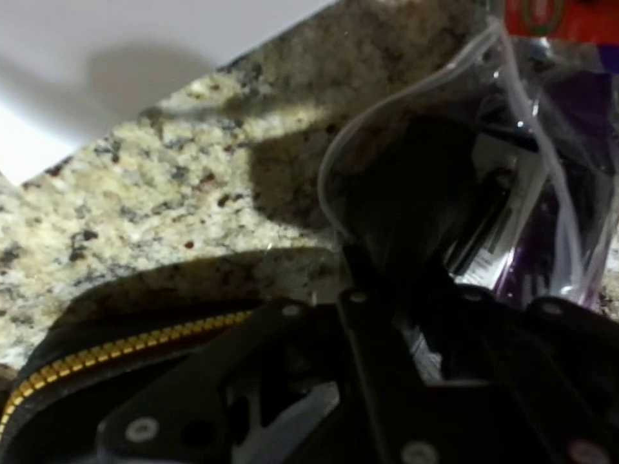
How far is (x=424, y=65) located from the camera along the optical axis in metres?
0.17

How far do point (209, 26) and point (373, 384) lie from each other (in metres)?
0.08

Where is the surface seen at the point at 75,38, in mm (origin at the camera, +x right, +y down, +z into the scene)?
(-44, -36, 89)

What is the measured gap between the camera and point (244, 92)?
15.3 centimetres

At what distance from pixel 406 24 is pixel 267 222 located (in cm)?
8.6

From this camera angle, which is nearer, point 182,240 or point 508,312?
point 508,312

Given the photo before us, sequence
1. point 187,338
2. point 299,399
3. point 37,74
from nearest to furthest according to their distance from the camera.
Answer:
1. point 37,74
2. point 299,399
3. point 187,338

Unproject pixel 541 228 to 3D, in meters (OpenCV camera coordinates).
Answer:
(0.083, -0.001, 0.171)

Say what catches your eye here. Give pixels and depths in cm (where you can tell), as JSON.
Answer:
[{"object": "speckled granite desk", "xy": [162, 213], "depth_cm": 15.9}, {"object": "gold-zipped black pouch", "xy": [64, 418], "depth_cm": 13.0}, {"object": "pale-piped clear plastic bag", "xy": [554, 169]}]

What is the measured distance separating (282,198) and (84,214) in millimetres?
67

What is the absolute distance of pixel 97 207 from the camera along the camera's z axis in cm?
15.0

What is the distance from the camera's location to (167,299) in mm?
175

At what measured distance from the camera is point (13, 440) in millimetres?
131

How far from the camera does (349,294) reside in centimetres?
13.0

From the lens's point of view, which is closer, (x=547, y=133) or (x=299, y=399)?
(x=299, y=399)

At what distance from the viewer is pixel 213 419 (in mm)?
86

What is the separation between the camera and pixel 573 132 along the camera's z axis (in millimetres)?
170

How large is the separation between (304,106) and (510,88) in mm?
73
